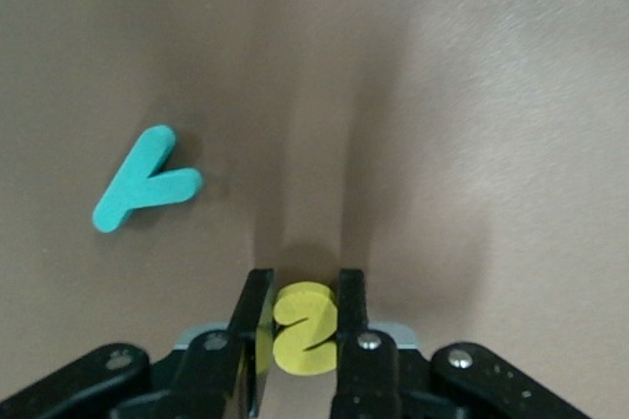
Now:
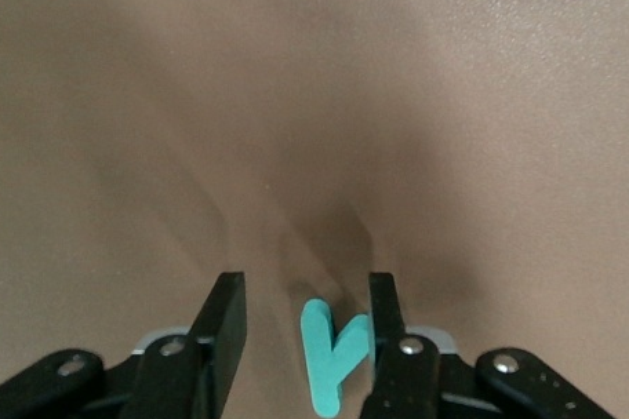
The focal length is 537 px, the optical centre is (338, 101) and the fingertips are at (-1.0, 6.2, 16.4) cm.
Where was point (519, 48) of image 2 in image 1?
[495, 63]
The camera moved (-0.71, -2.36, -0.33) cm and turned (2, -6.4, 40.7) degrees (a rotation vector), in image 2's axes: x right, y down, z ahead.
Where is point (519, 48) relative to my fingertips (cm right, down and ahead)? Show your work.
Match in image 1: (495, 63)
Lens distortion: small
Without the rotation = (495, 63) rotated by (-2, 6.4, -40.7) degrees = (497, -37)
Disparity in y = -37 − 48 = -85 px
Pixels from centre = -37 − 101 = -138 px
Depth = (focal length × move down − pixels from centre × move ahead) ÷ disparity = (537 × (-2.36) − (-138) × (-0.33)) ÷ (-85) = (-1267.32 − 45.54) ÷ (-85) = -1312.86 ÷ (-85) = 15.4 cm
Right of the camera = (x − centre x) × depth ÷ focal length = (519 − 338) × 15.4 ÷ 537 = 5.2 cm
Down from the camera = (y − centre y) × depth ÷ focal length = (48 − 101) × 15.4 ÷ 537 = -1.5 cm
From the fingertips = (right, down, depth) − fingertips = (5.2, -1.5, 15.4) − (-1.0, 6.2, 16.4) = (6.2, -7.7, -1.0) cm
Between the fingers? no
